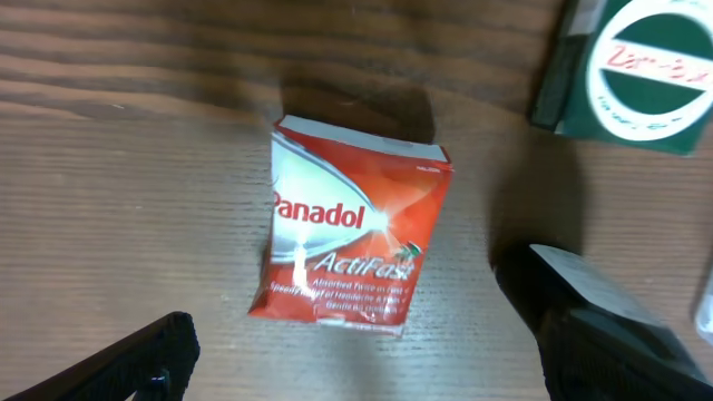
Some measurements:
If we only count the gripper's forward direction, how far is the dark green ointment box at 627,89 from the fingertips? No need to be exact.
Approx. 7 centimeters
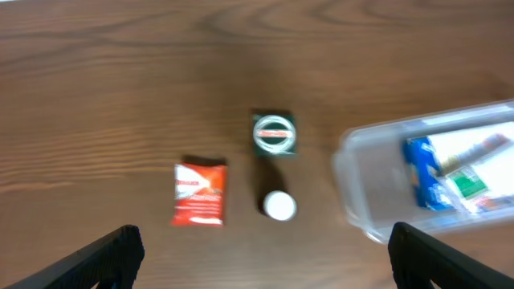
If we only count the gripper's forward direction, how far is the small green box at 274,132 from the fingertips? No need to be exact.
Approx. 28 centimeters
